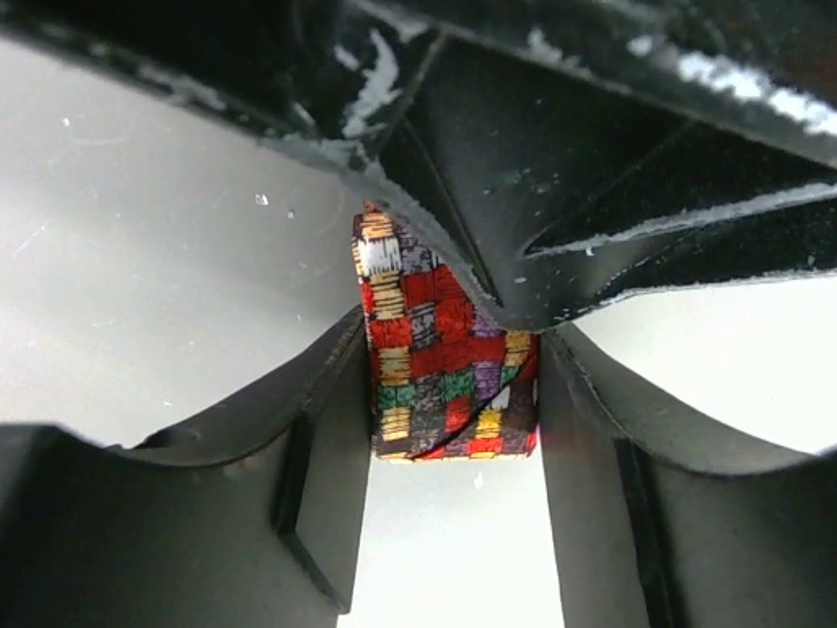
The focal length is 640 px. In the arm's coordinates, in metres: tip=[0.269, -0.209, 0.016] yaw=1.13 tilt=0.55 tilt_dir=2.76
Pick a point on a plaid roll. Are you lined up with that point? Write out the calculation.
Plaid roll: pixel (455, 376)
Going straight down, the gripper lands at: (455, 320)
Offset right in the picture ~ 0.001 m
Offset up in the picture ~ 0.000 m
Picture right, in the arm's axes = (cos(yaw), sin(yaw)) = (cos(1.13), sin(1.13)) = (0.427, 0.904)
Picture up, in the arm's axes = (-sin(yaw), cos(yaw)) = (-0.904, 0.427)
Move = offset right * picture right + offset up * picture up = 0.001 * (0.427, 0.904) + 0.000 * (-0.904, 0.427) = (0.000, 0.001) m
Target = tip + move = (0.269, -0.209) + (0.000, 0.001) = (0.269, -0.208) m
Distance to move = sqrt(0.000**2 + 0.001**2) = 0.001 m
Lined up (within 0.02 m)? 0.001 < 0.02, so yes
